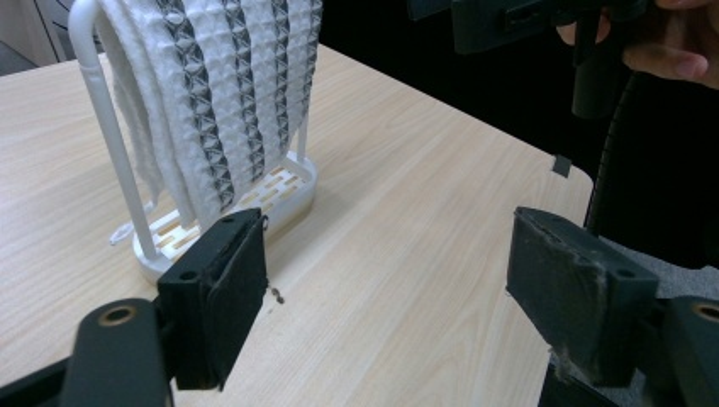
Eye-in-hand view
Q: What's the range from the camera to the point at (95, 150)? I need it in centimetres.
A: Depth: 34.5 cm.
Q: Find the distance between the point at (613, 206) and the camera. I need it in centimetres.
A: Roughly 115.5 cm from the viewpoint.
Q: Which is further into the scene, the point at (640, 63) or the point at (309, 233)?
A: The point at (309, 233), I'd say.
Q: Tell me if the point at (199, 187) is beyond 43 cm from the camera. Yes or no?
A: no
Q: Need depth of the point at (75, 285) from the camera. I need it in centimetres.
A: I'd say 25.1 cm.
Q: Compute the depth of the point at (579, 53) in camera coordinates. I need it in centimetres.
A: Roughly 18.8 cm from the viewpoint.
